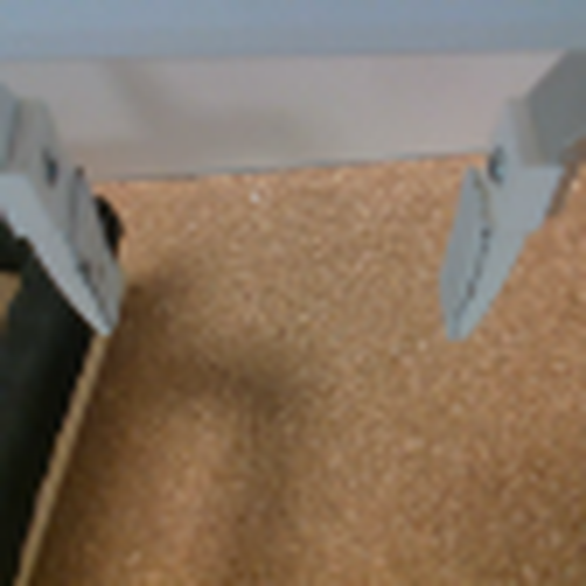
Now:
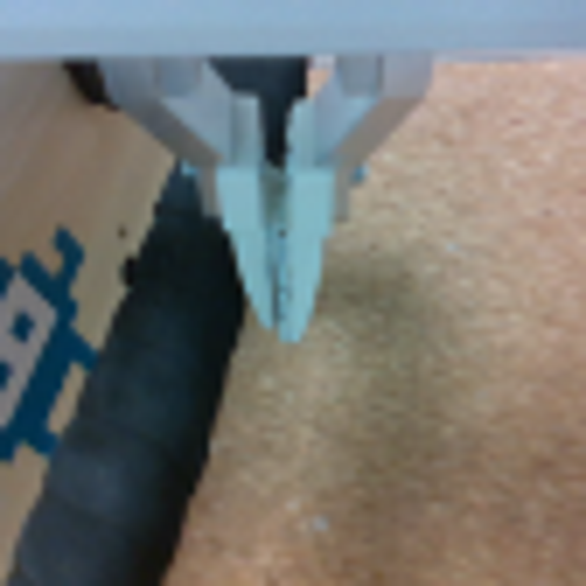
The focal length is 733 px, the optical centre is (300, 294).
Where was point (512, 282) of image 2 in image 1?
hidden
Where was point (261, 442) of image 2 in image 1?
out of view
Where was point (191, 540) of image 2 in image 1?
out of view
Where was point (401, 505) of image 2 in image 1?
out of view
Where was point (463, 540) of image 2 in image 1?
out of view
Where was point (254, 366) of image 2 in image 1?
out of view
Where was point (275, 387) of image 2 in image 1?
out of view
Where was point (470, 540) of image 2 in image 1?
out of view
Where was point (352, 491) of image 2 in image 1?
out of view
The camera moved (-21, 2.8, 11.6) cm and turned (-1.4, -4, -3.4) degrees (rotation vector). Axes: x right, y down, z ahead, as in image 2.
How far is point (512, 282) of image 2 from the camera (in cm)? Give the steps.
In image 1: hidden, so can't triangulate
Depth ≈ 33.1 cm
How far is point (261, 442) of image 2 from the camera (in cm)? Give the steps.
In image 1: out of view, so can't triangulate
Depth ≈ 31.6 cm
